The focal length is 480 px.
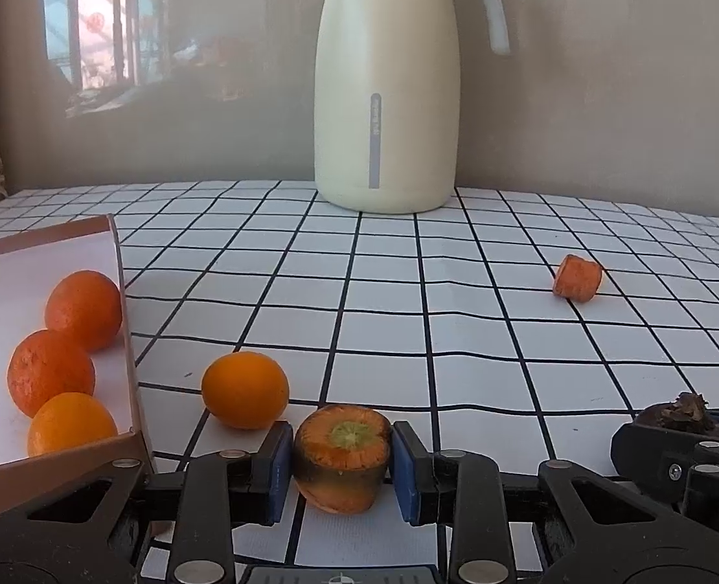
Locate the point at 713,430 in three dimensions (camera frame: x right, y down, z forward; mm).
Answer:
(128, 47, 134)

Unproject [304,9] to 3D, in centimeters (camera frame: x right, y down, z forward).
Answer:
(-5.6, -30.8, 46.0)

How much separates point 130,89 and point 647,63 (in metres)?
0.61

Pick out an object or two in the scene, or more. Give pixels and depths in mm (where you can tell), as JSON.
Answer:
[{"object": "tall cream jug", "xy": [385, 64], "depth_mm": 358}, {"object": "shallow cardboard box", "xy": [129, 323]}]

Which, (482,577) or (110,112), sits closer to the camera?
(482,577)

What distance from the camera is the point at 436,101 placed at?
383 millimetres

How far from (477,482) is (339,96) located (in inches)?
14.01

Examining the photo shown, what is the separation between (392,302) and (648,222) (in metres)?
0.34

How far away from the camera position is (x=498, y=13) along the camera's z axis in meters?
0.35

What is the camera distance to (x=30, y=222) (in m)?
0.41

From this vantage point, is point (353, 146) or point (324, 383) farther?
point (353, 146)

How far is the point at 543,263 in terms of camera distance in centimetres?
33.4

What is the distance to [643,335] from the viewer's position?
24.9 centimetres

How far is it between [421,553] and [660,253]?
357mm

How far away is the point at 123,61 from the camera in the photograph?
1.615 ft

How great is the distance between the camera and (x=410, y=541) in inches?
5.41

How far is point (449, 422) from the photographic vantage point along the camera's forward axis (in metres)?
0.19

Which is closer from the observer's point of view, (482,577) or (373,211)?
(482,577)
